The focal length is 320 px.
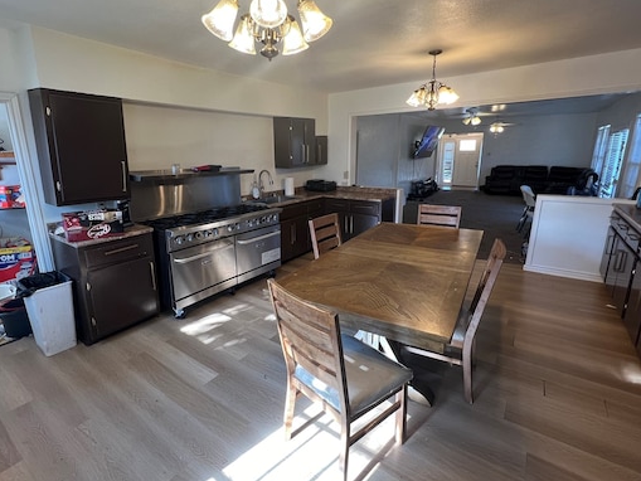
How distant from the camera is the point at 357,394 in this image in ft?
4.67

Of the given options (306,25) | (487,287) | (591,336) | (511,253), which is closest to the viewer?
(306,25)

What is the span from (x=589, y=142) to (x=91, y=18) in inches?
444

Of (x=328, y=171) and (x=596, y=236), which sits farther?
(x=328, y=171)

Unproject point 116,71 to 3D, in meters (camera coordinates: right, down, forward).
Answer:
(-1.73, -1.43, 2.45)

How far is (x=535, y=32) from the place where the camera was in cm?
250

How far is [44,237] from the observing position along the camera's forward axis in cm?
248

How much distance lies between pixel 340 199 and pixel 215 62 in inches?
94.0

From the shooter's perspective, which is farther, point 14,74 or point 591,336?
point 591,336

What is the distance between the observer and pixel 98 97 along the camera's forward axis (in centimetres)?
234

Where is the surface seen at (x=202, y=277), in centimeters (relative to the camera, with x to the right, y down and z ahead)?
(-114, 34, 295)

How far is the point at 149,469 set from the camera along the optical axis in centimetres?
154

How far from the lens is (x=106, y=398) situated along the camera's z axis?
193 centimetres

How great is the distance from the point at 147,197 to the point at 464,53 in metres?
3.38

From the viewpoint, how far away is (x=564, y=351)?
2.52 meters

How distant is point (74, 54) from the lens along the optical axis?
2.20 meters

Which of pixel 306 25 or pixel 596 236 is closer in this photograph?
pixel 306 25

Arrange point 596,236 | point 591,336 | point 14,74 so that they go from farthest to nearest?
point 596,236, point 591,336, point 14,74

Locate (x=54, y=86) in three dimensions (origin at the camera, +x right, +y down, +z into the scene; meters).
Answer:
(-1.98, -1.15, 2.13)

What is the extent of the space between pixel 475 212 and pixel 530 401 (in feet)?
20.6

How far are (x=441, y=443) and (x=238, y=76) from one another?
378cm

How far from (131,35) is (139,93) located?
0.52 meters

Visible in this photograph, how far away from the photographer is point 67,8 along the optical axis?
174cm
